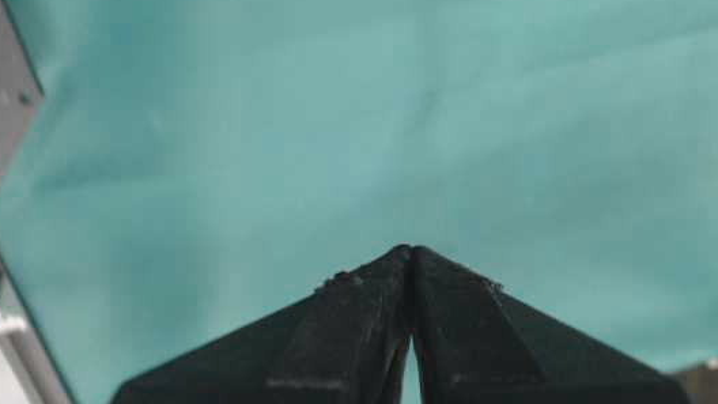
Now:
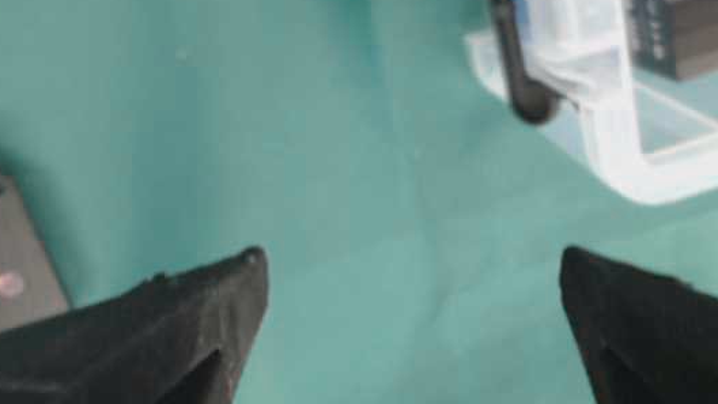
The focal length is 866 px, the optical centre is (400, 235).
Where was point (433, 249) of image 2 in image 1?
[426, 41]
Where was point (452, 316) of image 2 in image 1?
[442, 119]
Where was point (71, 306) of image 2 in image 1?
[31, 69]
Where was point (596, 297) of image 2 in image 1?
on the gripper
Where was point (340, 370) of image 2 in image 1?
[320, 169]
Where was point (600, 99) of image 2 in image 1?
out of view
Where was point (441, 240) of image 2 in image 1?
[435, 31]
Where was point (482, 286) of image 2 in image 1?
[477, 88]
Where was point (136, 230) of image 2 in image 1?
out of view
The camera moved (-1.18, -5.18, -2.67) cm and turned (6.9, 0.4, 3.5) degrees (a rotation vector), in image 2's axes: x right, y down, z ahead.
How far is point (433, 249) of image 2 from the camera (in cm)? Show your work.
Match in image 1: (426, 41)
Lens distortion: small
With the camera's turn undone = (426, 41) rotated by (-6.9, -0.4, -3.5) degrees = (411, 147)
Shift in y = 147 - 249 = -102 px
Pixels from centre = 147 - 235 = -88 px
Depth = (focal length × move down - pixels from centre × move ahead) / shift = (866 × (-5.18) - (-88) × (-2.67)) / (-102) = (-4485.88 - 234.96) / (-102) = -4720.84 / (-102) = 46.3 cm
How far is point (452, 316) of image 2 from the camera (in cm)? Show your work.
Match in image 1: (442, 119)
Lens distortion: small
With the camera's turn undone = (442, 119) rotated by (-6.9, -0.4, -3.5) degrees = (432, 222)
Shift in y = 222 - 316 = -94 px
Pixels from centre = 222 - 235 = -13 px
Depth = (focal length × move down - pixels from centre × move ahead) / shift = (866 × (-5.18) - (-13) × (-2.67)) / (-94) = (-4485.88 - 34.71) / (-94) = -4520.59 / (-94) = 48.1 cm
